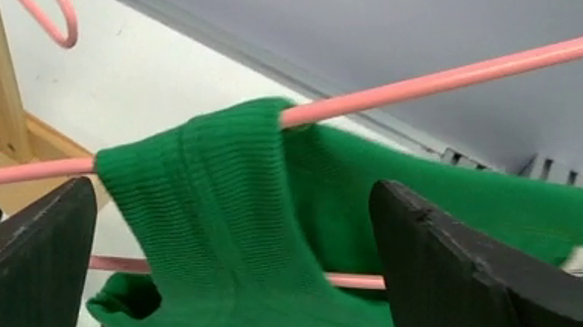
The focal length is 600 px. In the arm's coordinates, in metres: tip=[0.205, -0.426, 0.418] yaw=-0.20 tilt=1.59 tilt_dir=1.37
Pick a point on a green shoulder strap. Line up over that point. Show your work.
Green shoulder strap: at (229, 239)
Where the gripper would land: (230, 243)
Gap right in the image ≈ 0.000 m
Gap up in the image ≈ 0.002 m
Image right, in the arm's axes = (cos(yaw), sin(yaw)) = (cos(-0.20), sin(-0.20)) = (0.980, -0.199)
Image up, in the arm's axes = (-sin(yaw), cos(yaw)) = (0.199, 0.980)
Move = gap right × image right + gap up × image up = 0.000 × (0.980, -0.199) + 0.002 × (0.199, 0.980) = (0.000, 0.002) m
New position = tip + move = (0.205, -0.426) + (0.000, 0.002) = (0.205, -0.424) m
Distance to move = √(0.000² + 0.002²) = 0.002 m
Lined up already (within 0.02 m)? 0.002 < 0.02, so yes
